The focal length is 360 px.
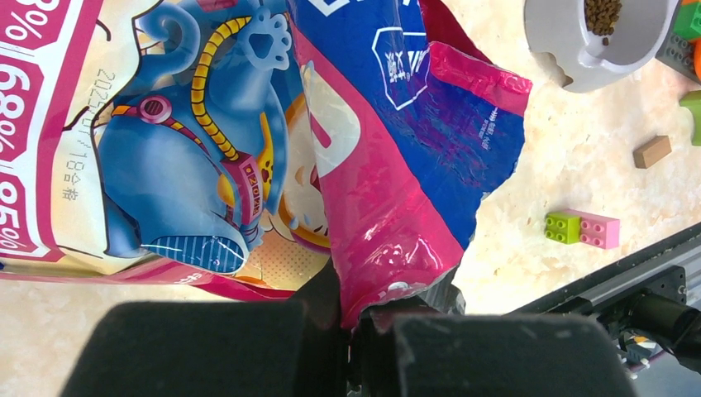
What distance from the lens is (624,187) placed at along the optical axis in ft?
1.570

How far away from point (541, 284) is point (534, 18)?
0.315 meters

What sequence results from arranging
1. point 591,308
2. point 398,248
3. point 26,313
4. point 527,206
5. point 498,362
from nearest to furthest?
point 498,362, point 398,248, point 26,313, point 527,206, point 591,308

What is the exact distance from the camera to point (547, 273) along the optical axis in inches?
17.97

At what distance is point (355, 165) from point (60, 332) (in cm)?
33.5

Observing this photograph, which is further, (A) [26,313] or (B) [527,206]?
(B) [527,206]

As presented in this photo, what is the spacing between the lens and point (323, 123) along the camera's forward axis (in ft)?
0.306

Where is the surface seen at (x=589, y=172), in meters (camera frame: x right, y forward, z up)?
(0.299, 0.453, 0.034)

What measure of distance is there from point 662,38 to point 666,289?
1.196 feet

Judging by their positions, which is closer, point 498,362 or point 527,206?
point 498,362

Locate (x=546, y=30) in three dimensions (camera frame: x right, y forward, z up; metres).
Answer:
(0.201, 0.374, 0.178)

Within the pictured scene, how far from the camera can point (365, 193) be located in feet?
0.299

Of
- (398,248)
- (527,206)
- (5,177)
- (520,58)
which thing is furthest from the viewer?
(527,206)

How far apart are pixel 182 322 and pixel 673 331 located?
60.4 centimetres

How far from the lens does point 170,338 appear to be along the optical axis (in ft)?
0.105

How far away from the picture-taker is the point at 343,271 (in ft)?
0.286

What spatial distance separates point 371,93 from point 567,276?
0.484 m

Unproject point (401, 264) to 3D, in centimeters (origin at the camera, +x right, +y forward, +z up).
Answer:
(1.1, 8.8, -1.6)

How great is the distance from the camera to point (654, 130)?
47.9cm

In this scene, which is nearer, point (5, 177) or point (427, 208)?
point (427, 208)

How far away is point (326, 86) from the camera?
93mm

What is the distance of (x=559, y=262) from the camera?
461mm
